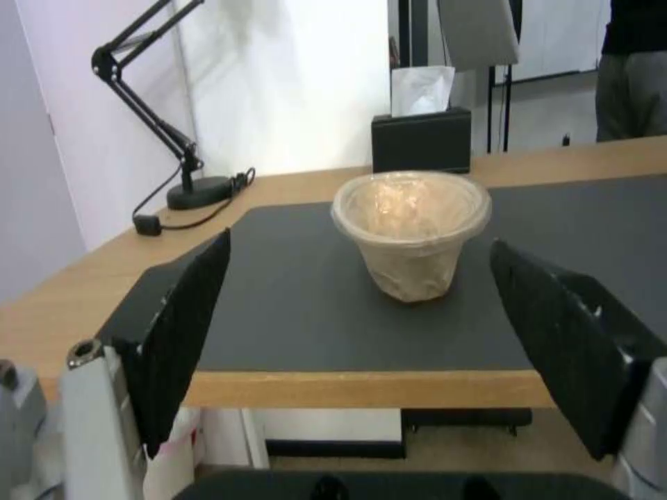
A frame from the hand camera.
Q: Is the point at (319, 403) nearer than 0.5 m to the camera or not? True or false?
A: true
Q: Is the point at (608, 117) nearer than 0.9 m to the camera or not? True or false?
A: false
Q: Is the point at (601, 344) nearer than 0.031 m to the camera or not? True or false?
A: false
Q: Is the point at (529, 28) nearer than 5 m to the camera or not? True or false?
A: true
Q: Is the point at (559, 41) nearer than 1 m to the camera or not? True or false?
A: false
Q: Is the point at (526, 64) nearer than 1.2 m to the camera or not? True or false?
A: false
